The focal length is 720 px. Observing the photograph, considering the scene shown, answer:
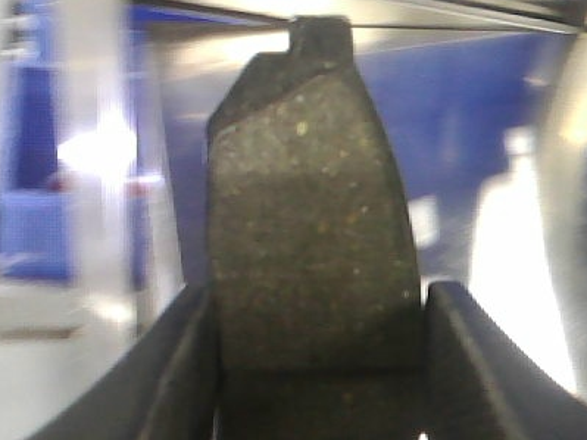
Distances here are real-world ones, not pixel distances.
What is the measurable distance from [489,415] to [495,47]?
775 millimetres

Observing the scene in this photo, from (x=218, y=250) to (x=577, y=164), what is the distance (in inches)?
22.95

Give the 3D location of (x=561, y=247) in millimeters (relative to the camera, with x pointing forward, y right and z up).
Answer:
(536, 198, -21)

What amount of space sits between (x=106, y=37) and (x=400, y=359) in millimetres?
662

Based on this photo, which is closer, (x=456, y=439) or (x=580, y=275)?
(x=456, y=439)

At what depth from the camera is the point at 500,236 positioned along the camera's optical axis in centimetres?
53.7

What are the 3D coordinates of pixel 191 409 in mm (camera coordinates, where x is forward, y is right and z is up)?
(99, -13, -25)

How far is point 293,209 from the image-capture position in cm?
11.3

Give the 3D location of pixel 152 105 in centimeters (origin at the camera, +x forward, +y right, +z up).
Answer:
(61.5, -12.0, 9.8)

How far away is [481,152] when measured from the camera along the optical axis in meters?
0.63

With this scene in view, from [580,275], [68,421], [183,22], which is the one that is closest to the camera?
[68,421]

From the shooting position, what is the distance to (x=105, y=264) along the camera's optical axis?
0.89 metres

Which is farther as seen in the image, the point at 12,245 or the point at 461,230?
the point at 12,245

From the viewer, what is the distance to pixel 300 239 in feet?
0.37

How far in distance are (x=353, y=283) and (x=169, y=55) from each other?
60.3cm

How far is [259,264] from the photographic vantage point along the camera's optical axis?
0.372 ft

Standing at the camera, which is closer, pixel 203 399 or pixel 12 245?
pixel 203 399

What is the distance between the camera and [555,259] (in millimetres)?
525

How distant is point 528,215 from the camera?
0.56 meters

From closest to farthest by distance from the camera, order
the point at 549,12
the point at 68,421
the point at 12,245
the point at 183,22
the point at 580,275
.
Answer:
the point at 68,421
the point at 580,275
the point at 183,22
the point at 549,12
the point at 12,245

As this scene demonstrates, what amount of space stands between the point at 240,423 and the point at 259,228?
0.03 metres

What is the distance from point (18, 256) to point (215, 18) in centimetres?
50.3

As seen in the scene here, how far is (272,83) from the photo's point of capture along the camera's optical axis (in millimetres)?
115
